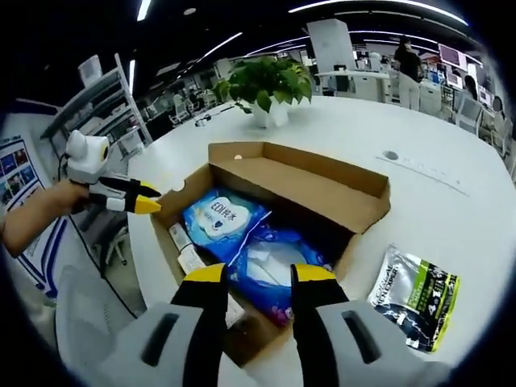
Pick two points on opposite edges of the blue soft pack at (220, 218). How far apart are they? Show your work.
True size ≈ 10.5 cm
Opposite edges: (199, 245), (239, 196)
Size in the image = √((239 − 199)² + (245 − 196)²) = 63 px
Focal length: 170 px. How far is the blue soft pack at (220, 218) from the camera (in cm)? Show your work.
Distance = focal length × true size ÷ size in the image = 170 × 10.5 ÷ 63 = 28.3 cm
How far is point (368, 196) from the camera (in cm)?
23.5
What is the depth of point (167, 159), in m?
0.74
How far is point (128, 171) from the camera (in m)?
0.90
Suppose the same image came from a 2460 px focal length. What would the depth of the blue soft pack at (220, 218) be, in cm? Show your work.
Distance = focal length × true size ÷ size in the image = 2460 × 10.5 ÷ 63 = 410.0 cm
